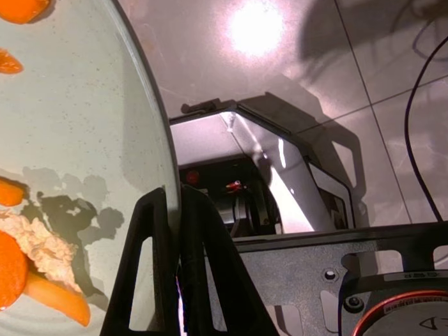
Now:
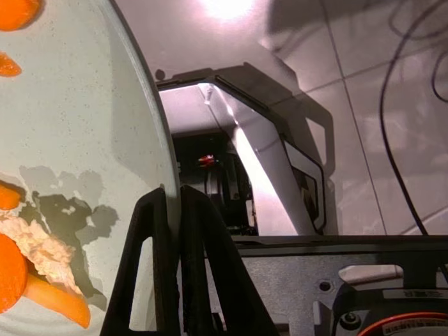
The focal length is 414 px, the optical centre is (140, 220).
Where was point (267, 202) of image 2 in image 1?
[295, 224]
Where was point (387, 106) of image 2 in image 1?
[413, 125]
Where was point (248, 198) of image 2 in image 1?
[277, 222]
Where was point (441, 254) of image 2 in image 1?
[433, 236]
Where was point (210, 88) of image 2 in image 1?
[232, 116]
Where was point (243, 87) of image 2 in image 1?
[267, 115]
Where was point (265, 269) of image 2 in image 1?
[272, 262]
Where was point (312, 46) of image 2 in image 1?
[337, 75]
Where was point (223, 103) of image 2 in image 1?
[245, 129]
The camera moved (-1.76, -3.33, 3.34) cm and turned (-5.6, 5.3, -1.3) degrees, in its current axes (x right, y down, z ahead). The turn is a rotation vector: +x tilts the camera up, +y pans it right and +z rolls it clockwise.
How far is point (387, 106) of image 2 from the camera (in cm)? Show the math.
Same point in image 1: (413, 125)
Lens distortion: small
Corrected for the turn = (413, 125) rotated by (5.6, -5.3, 1.3) degrees = (370, 93)
Parallax in x = 370 - 387 = -17 px
Pixels from centre = 370 - 140 = 230 px
Depth = (focal length × move right - pixels from centre × move ahead) / parallax = (414 × (-1.76) - 230 × 3.34) / (-17) = (-728.64 - 768.2) / (-17) = -1496.84 / (-17) = 88.0 cm
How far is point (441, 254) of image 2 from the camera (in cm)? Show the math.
Same point in image 1: (433, 236)
Lens distortion: too large to triangulate
Estimated depth ≈ 25.5 cm
